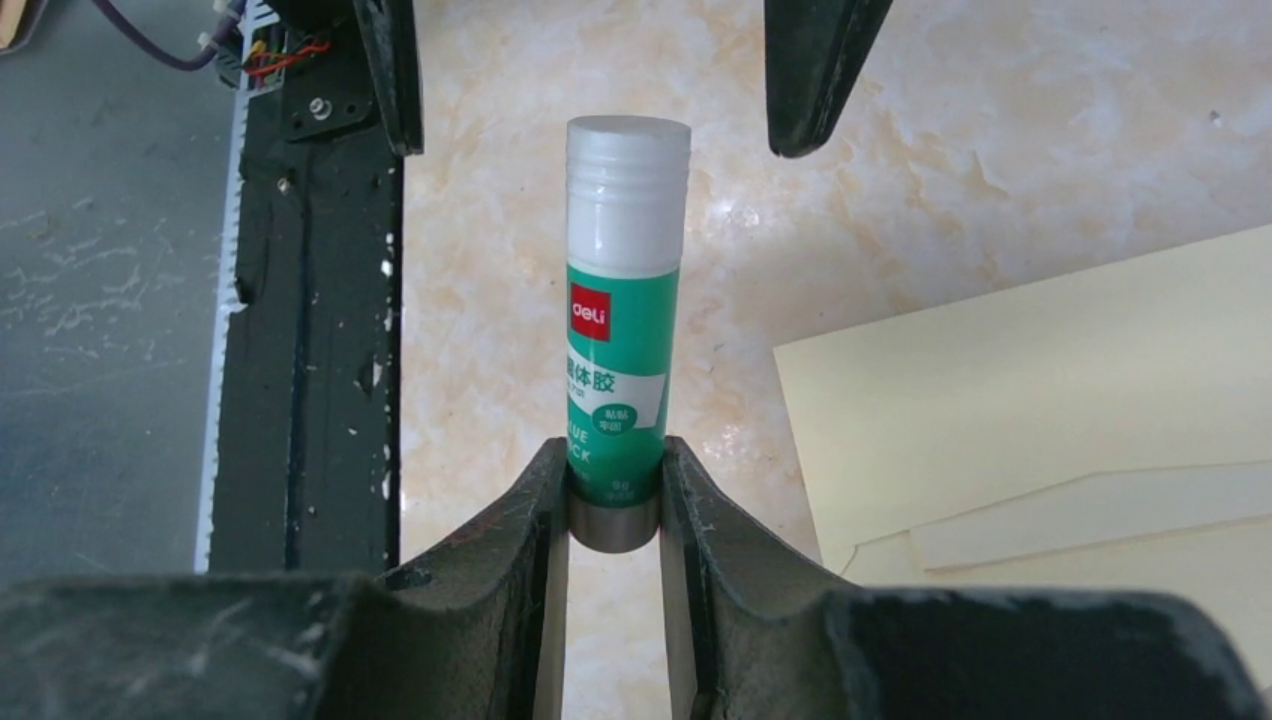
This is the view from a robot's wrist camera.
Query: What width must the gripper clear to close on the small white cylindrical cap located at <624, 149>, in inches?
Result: around 0.7 inches
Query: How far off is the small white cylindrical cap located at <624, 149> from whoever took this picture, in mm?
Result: around 93 millimeters
